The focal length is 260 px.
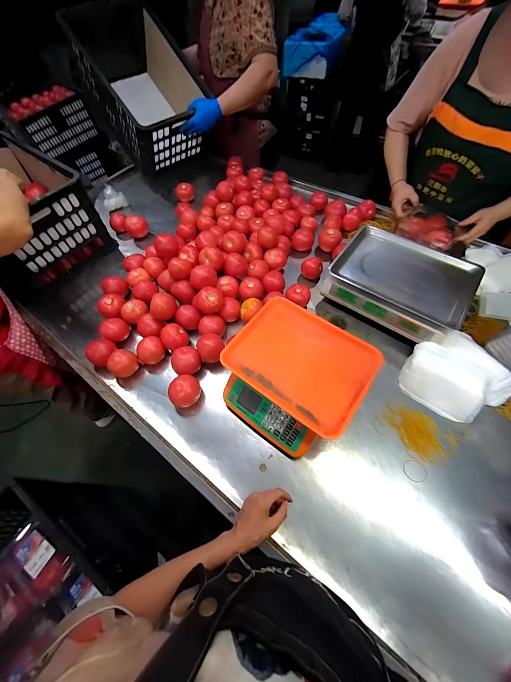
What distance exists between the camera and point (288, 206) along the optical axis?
1.013 meters

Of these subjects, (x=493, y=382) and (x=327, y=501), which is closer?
(x=327, y=501)

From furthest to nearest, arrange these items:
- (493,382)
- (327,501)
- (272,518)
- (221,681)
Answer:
(493,382)
(327,501)
(272,518)
(221,681)

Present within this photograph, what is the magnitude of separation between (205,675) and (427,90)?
1.271 metres

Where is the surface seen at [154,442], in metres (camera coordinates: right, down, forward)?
(-0.233, 0.233, 0.609)

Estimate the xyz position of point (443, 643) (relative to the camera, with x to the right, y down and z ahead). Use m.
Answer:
(0.313, 0.504, 0.440)

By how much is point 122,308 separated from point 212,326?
27.7cm

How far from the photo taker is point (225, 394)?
636 mm

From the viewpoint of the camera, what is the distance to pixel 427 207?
3.038ft

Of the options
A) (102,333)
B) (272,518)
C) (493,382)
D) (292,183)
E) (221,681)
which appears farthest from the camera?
(292,183)

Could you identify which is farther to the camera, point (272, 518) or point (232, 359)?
point (232, 359)

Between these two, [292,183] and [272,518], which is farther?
[292,183]

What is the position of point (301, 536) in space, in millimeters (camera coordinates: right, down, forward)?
(89, 382, 517)

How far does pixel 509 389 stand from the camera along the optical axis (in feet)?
2.021

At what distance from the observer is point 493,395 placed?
612 mm

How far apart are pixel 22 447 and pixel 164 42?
2124 millimetres

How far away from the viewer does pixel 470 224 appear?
2.755 feet

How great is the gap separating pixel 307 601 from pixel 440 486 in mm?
484

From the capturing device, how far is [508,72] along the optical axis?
0.664 m

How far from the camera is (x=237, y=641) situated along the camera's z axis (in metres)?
0.201

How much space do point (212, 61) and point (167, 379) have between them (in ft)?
4.164

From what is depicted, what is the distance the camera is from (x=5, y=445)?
58.69 inches

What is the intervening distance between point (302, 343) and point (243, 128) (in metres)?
1.188
